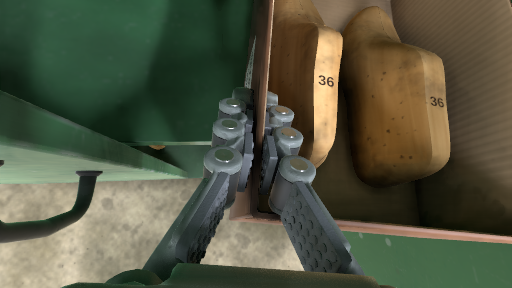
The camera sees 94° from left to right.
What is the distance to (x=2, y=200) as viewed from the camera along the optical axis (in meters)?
0.627

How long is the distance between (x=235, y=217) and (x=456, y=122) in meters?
0.212

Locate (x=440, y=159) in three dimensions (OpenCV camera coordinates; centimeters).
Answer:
(13.3, 1.1, 17.3)

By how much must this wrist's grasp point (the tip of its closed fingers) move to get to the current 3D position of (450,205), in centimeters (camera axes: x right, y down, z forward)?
(17.1, 7.0, 6.1)

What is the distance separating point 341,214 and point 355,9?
0.263 meters

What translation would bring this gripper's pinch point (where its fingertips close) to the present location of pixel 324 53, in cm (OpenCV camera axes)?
(5.1, -4.8, 2.4)

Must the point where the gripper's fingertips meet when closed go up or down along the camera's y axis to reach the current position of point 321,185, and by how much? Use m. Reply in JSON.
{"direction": "down", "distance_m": 0.056}

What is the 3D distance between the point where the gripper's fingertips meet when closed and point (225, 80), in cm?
14.6

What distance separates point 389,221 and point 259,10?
0.225 metres

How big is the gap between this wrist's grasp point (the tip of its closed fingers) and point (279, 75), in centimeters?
7.5

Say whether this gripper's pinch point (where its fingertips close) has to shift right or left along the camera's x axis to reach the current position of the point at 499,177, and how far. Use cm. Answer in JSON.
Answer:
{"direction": "right", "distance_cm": 18.1}

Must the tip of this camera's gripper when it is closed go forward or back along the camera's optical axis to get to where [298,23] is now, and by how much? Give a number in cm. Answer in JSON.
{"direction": "forward", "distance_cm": 6.8}

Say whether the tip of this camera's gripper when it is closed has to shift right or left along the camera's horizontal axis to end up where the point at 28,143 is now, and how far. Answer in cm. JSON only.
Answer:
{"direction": "left", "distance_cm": 8.3}

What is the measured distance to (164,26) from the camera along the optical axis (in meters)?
0.276

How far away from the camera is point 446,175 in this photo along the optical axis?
21.7 centimetres

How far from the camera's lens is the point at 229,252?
2.308 feet

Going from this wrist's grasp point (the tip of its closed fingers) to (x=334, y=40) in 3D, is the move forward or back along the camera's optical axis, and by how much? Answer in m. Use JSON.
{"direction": "forward", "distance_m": 0.028}

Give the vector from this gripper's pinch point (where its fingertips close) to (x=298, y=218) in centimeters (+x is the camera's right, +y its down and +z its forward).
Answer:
(1.7, 4.4, -6.2)

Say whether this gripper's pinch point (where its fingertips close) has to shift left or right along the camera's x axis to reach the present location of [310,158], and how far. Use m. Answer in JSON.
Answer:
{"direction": "right", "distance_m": 0.040}

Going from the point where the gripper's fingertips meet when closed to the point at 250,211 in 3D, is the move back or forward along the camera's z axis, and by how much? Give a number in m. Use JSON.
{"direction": "back", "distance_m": 0.045}
